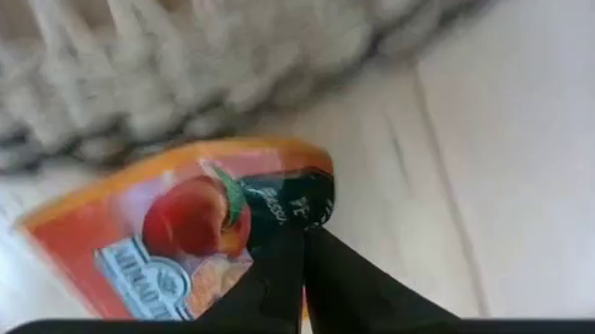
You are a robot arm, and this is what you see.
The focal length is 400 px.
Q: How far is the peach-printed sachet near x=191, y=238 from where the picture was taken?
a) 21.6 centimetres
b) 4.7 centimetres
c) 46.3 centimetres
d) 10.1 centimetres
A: d
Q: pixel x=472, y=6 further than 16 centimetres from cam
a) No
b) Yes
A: a
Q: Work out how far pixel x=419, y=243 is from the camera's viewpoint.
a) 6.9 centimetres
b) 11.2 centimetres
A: b
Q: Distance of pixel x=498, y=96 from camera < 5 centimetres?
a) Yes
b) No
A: b
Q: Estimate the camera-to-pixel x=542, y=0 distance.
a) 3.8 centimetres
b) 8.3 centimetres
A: b
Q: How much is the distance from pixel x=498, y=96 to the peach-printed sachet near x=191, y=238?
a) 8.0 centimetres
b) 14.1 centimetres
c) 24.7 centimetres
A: a
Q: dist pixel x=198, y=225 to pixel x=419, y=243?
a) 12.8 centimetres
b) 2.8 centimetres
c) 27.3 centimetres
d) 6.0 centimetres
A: d
